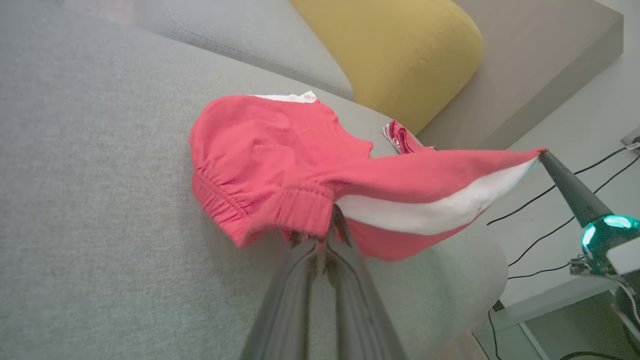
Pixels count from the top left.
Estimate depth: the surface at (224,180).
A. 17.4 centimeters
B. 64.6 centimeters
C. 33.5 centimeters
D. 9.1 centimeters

A

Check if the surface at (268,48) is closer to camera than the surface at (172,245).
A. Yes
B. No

B

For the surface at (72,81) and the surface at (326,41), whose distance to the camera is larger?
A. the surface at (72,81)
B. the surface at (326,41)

B

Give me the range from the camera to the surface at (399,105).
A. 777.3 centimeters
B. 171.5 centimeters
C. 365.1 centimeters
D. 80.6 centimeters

D

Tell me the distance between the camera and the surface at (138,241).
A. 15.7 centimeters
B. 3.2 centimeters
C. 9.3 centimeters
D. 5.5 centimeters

A

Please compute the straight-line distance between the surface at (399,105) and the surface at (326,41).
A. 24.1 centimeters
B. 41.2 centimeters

B

